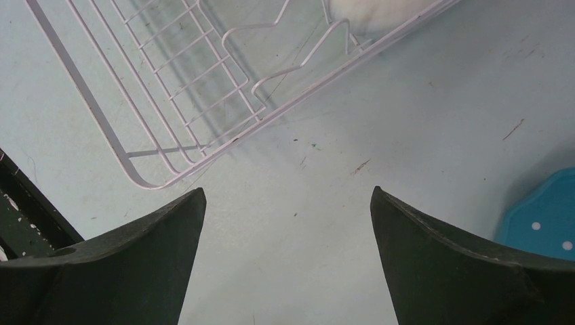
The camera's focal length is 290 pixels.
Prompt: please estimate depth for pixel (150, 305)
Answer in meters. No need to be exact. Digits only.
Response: 0.09

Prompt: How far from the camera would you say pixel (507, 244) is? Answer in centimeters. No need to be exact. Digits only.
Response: 25

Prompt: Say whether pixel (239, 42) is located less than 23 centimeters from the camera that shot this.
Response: no

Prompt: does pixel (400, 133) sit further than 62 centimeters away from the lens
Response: no

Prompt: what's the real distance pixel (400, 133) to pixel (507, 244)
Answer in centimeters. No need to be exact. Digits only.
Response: 13

